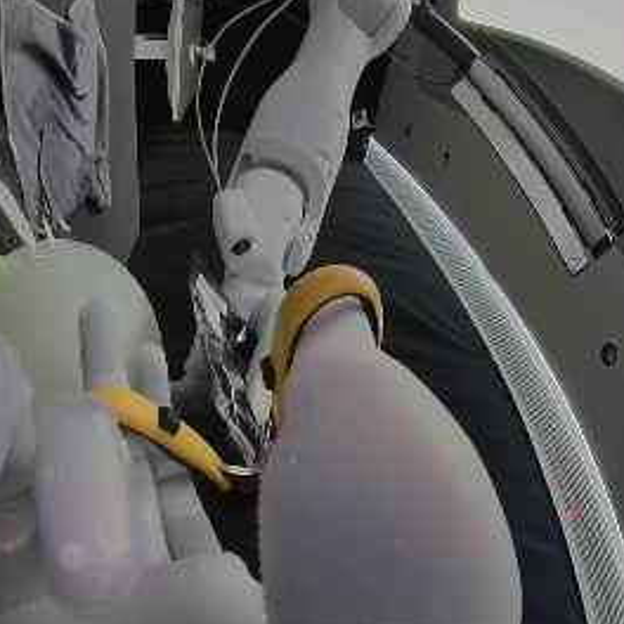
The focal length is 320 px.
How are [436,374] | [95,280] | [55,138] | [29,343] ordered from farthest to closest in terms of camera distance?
[436,374], [55,138], [95,280], [29,343]

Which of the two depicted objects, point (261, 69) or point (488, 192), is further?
point (261, 69)

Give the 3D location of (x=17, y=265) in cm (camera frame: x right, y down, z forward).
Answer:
(-18.6, -3.7, 15.1)

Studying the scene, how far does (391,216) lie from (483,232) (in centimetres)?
71.7

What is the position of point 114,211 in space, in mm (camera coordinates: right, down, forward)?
(-367, -175, 537)

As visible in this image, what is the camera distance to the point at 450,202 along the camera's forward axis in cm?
198.6

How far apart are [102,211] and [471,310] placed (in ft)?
5.957

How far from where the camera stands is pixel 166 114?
223.9cm

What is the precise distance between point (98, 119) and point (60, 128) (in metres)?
0.131

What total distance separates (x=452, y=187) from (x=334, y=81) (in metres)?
1.905

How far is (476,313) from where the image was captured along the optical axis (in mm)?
1741

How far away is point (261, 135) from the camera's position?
0.317m

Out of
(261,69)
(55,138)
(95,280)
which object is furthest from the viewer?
(261,69)

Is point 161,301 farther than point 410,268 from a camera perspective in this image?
No

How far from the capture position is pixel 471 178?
1.833 m

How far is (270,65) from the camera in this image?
2303mm

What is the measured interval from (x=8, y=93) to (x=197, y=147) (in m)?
2.108

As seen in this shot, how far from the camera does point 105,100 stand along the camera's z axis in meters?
0.406

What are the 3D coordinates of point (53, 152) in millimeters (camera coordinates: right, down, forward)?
(-282, -170, 281)

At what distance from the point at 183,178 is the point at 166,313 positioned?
0.983 meters

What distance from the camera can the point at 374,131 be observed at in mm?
2826

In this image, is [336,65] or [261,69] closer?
[336,65]

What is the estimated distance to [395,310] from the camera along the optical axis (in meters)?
1.513
